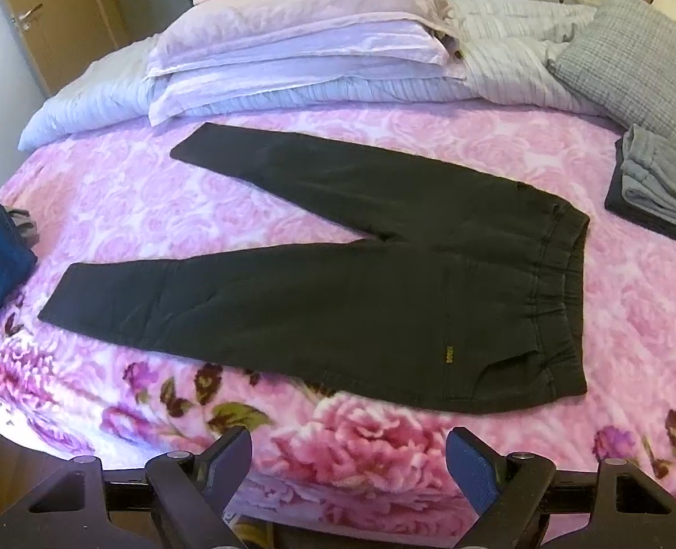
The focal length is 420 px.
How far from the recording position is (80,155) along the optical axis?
41.19 inches

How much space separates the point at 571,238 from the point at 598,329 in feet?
0.536

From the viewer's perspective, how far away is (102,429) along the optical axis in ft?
1.593

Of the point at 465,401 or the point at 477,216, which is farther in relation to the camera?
the point at 477,216

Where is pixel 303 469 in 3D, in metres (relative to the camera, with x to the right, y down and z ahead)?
(-0.038, 0.214, 0.430)

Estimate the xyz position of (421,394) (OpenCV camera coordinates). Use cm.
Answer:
(9.6, 13.6, 46.5)

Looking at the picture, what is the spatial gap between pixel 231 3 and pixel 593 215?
0.953 meters

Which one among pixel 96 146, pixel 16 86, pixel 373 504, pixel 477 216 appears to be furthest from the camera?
pixel 16 86

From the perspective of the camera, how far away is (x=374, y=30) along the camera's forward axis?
810mm

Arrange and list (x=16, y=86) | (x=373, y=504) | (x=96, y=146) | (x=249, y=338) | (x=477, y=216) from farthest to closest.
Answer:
(x=16, y=86) → (x=96, y=146) → (x=477, y=216) → (x=249, y=338) → (x=373, y=504)

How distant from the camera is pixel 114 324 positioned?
586 mm

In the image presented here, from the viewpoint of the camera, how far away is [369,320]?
0.538 meters

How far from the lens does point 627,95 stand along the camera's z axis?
2.377ft

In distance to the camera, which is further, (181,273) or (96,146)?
(96,146)

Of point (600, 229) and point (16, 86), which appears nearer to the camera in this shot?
point (600, 229)

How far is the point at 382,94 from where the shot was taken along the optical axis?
2.964ft

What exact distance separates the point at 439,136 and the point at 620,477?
0.847 m

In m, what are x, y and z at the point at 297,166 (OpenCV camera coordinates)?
(-0.078, -0.210, 0.802)

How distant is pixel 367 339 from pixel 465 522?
254mm

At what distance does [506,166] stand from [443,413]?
514 mm

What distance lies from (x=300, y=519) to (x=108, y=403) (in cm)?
30.4

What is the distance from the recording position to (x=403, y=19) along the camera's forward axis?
78.1cm

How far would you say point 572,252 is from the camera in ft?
1.912
